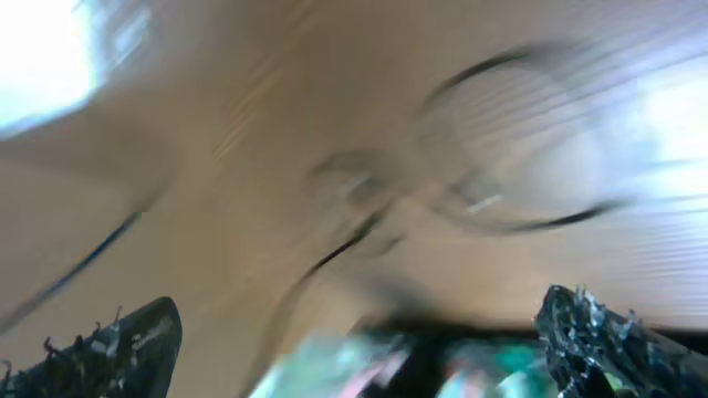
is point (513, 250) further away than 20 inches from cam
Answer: no
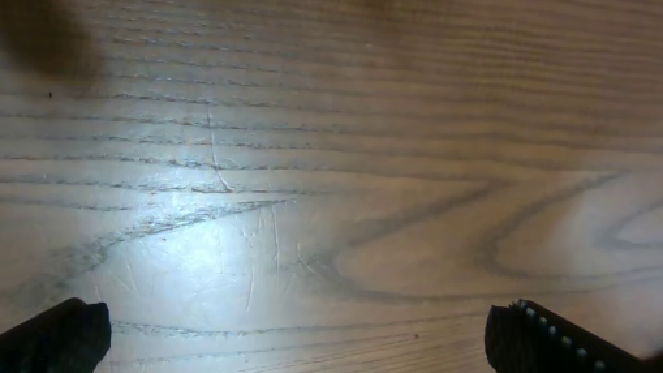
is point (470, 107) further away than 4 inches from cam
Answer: yes
